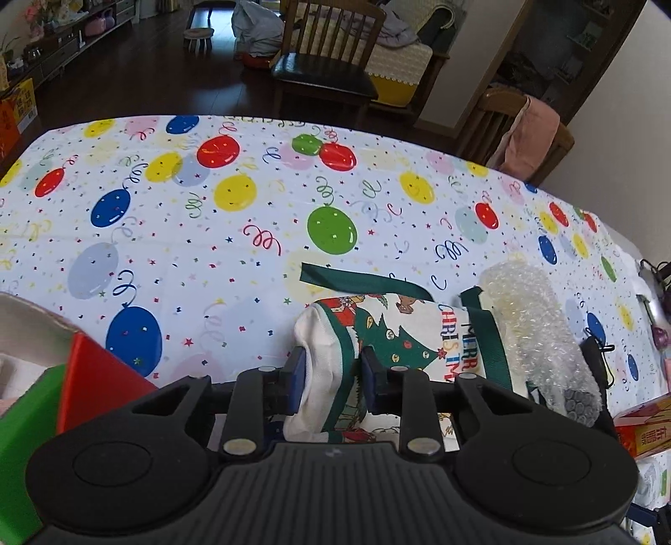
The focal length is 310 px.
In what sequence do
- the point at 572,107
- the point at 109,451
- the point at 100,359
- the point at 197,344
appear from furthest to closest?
1. the point at 572,107
2. the point at 197,344
3. the point at 100,359
4. the point at 109,451

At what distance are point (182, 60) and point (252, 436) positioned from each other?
2.69m

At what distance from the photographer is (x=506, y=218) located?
13.54 inches

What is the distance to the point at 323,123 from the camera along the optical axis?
4.851 ft

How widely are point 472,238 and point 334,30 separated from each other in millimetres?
1391

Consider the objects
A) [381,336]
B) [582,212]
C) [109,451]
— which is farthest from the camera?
[582,212]

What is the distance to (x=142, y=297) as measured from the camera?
0.635 feet

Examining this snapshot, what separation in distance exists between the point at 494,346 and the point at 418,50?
5.414 ft

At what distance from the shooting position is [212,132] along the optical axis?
29.5 cm

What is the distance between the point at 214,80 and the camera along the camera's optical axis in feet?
5.48

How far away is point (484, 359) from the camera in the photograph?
0.585 ft

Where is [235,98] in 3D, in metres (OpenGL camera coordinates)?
(-0.574, 1.077, -1.582)

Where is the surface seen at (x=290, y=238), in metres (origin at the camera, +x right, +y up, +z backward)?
(-0.033, 0.033, -0.248)

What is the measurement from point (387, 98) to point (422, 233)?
1.55 metres

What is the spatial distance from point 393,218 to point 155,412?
25.9 centimetres

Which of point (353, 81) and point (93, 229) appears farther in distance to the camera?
point (353, 81)

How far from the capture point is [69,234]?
7.80 inches

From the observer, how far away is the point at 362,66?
4.108ft

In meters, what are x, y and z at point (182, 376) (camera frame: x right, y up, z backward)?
(-0.095, -0.061, -0.176)

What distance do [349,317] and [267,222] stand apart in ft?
0.45

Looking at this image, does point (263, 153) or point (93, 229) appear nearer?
point (93, 229)

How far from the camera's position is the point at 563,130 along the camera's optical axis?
70.4cm

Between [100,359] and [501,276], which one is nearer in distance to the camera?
[100,359]
